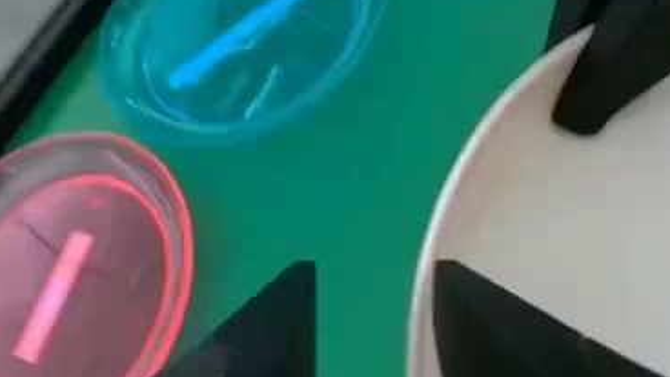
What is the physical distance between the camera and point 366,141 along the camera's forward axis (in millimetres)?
260

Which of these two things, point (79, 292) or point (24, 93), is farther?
point (24, 93)

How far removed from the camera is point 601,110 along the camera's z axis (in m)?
0.138

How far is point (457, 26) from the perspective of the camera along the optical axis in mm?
272

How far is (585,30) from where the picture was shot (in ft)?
0.449

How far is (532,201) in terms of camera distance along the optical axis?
5.14 inches

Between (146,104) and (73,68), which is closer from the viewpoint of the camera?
(146,104)

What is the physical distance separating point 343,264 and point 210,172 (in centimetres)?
8.3

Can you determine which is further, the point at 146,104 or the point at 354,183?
the point at 146,104

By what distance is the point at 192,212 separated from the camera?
27.1cm

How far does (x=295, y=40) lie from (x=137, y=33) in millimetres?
96

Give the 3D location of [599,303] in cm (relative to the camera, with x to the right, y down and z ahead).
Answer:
(5.5, 2.4, 12.4)

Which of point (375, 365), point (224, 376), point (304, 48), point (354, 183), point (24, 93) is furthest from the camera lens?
point (24, 93)

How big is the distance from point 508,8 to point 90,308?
0.232 meters

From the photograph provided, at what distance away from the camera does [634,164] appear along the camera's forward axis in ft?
0.449

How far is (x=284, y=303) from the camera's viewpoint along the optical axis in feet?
0.278

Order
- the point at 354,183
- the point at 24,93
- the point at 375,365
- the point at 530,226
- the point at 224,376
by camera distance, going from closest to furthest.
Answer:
1. the point at 224,376
2. the point at 530,226
3. the point at 375,365
4. the point at 354,183
5. the point at 24,93

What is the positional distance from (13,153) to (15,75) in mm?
55

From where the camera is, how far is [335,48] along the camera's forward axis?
28.6 cm

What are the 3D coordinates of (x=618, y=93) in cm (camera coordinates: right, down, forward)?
(6.5, -2.2, 13.7)

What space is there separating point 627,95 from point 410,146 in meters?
0.121

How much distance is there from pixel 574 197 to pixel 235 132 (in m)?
0.180

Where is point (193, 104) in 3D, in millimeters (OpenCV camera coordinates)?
(-72, -42, 298)
